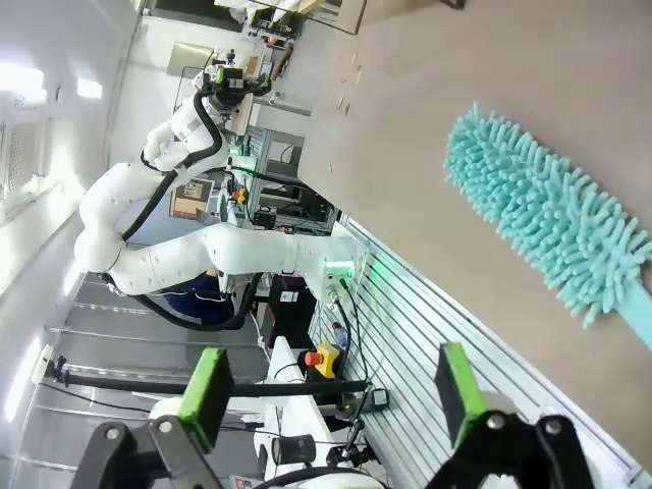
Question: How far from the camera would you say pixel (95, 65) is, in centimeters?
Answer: About 372.4 centimeters from the camera.

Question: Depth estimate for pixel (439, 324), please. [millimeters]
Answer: About 690 millimeters from the camera.

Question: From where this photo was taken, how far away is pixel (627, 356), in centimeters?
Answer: About 24.7 centimeters.

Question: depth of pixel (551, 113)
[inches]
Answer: Roughly 13.5 inches.

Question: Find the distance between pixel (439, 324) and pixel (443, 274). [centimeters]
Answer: About 22.7 centimeters, straight-line.

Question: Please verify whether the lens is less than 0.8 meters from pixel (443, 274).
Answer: yes

